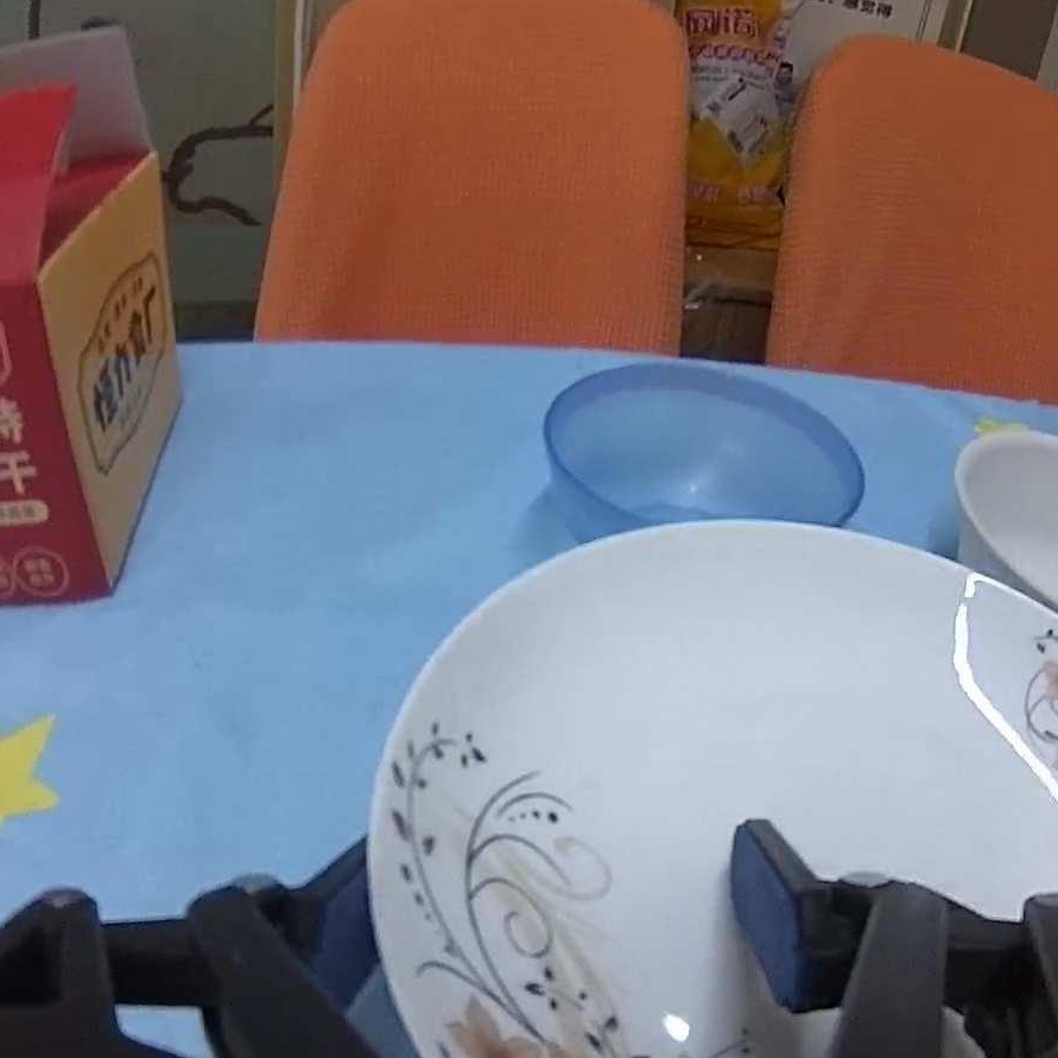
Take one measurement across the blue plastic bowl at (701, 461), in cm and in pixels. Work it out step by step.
Physical size ≈ 9.8 cm
Edges: (547, 457), (845, 437)
Size in the image = √((845 − 547)² + (457 − 437)²) = 299 px
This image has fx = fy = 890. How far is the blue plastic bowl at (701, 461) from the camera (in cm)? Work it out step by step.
Distance from the camera = focal length × physical size ÷ size in the image = 890 × 9.8 ÷ 299 = 29.2 cm
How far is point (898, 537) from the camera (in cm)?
31.7
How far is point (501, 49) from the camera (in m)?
0.625
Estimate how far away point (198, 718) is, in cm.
21.6
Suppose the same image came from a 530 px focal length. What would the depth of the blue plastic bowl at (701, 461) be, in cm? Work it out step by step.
Distance from the camera = focal length × physical size ÷ size in the image = 530 × 9.8 ÷ 299 = 17.4 cm
